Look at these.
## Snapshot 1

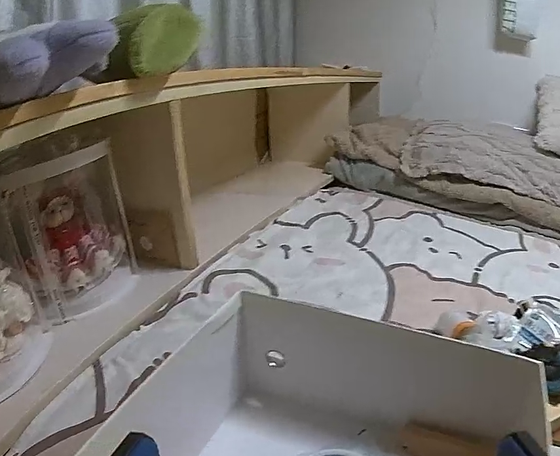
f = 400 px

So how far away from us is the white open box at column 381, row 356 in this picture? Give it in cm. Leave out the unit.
30.7
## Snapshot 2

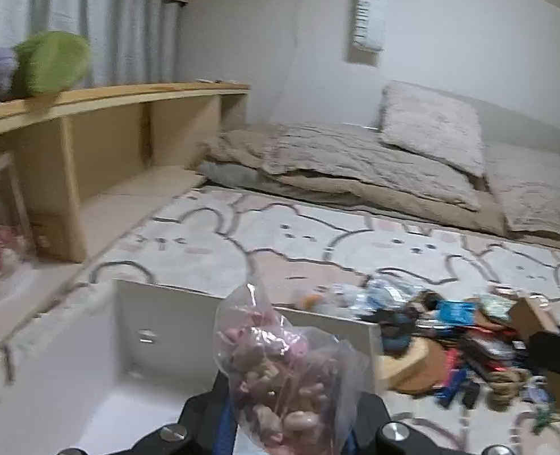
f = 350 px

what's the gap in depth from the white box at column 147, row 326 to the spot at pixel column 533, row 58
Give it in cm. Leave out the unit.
72.1
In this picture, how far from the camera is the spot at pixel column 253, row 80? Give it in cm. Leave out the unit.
134.7
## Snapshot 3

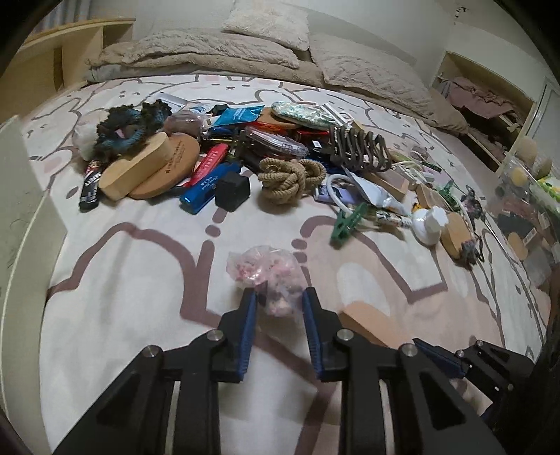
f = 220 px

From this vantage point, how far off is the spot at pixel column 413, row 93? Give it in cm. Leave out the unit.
70.9
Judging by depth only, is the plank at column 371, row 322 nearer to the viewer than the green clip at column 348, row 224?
yes
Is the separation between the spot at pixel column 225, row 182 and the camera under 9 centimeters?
no
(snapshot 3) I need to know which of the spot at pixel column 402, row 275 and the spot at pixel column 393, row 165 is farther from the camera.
spot at pixel column 393, row 165
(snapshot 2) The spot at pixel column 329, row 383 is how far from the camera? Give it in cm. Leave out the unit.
8.9
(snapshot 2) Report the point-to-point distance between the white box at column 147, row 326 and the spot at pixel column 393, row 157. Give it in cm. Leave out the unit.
90.8
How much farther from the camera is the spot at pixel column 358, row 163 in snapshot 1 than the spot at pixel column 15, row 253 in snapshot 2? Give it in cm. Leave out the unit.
56.9
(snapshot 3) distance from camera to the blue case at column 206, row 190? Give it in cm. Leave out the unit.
19.7
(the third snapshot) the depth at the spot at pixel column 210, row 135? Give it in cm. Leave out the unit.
25.4
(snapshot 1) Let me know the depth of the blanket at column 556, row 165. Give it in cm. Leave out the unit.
86.7
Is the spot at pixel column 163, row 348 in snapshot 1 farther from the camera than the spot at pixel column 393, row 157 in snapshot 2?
no
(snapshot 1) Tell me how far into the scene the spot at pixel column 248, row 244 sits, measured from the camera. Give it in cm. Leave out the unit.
67.6
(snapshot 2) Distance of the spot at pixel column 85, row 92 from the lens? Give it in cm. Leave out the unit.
46.0
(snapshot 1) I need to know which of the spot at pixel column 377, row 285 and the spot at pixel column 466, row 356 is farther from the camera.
spot at pixel column 377, row 285
